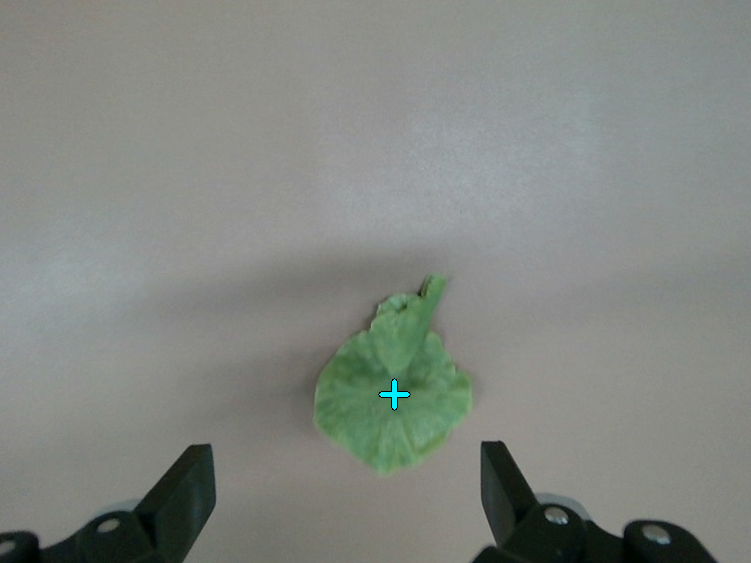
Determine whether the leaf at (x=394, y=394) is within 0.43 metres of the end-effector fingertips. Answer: Yes
